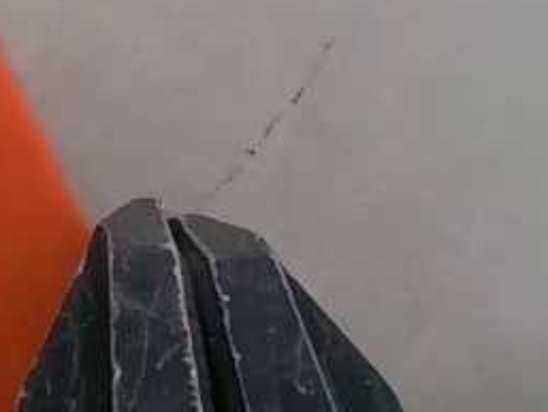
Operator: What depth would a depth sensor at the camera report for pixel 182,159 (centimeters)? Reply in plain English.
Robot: Depth: 11.2 centimeters.
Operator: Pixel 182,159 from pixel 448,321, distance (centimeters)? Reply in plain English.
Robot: The distance is about 3.9 centimeters.
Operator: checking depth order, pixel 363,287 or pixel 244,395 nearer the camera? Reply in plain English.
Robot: That's pixel 244,395.
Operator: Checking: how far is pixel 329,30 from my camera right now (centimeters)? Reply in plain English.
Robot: 12.3 centimeters or so.
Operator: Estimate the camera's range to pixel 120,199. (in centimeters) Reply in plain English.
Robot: Around 10.7 centimeters.
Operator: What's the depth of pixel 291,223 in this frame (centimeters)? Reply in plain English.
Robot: Approximately 11.2 centimeters.
